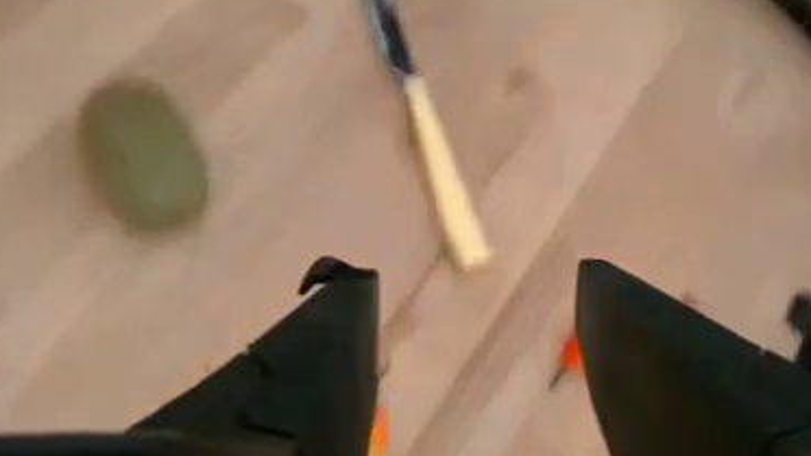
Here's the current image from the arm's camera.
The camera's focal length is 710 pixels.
Q1. the depth at the kiwi?
[a] 300 millimetres
[b] 618 millimetres
[c] 1270 millimetres
A1. [a]

Q2. How wide does the kiwi measure?
[a] 23 millimetres
[b] 47 millimetres
A2. [b]

Q3. What's the end-to-end length of the kiwi?
[a] 69 millimetres
[b] 39 millimetres
A3. [a]

